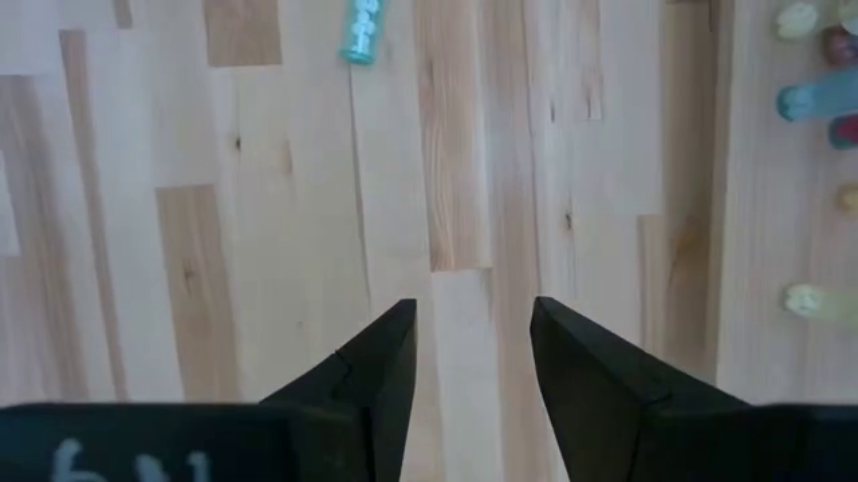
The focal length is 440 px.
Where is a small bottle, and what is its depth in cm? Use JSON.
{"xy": [362, 31], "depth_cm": 27.7}
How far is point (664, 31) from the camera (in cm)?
30.7
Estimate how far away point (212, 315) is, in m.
0.294
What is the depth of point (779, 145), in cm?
27.6
